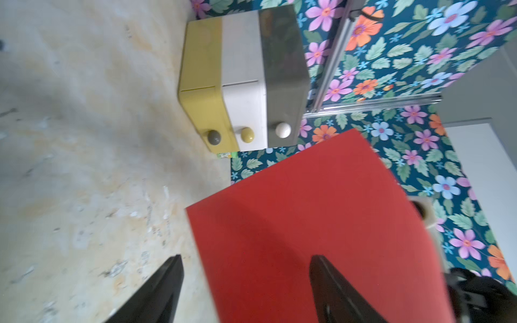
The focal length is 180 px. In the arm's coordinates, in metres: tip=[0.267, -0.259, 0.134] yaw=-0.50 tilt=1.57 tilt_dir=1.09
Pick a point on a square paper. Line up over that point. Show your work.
Square paper: pixel (321, 223)
Spot straight below the gripper: (32, 284)
Error right in the picture ≈ 0.001 m
Error up in the picture ≈ 0.022 m
Picture right, in the arm's axes = (cos(yaw), sin(yaw)) = (cos(-0.50), sin(-0.50)) = (0.878, -0.479)
Picture up, in the arm's axes = (-sin(yaw), cos(yaw)) = (0.479, 0.878)
Move = error right × picture right + error up × picture up = 0.001 × (0.878, -0.479) + 0.022 × (0.479, 0.878) = (0.011, 0.019) m
Target = tip + move = (0.267, -0.259) + (0.011, 0.019) = (0.278, -0.240) m
Length of the move = √(0.011² + 0.019²) = 0.022 m
Lined up before the move (within 0.02 m)? 0.022 ≥ 0.02, so no
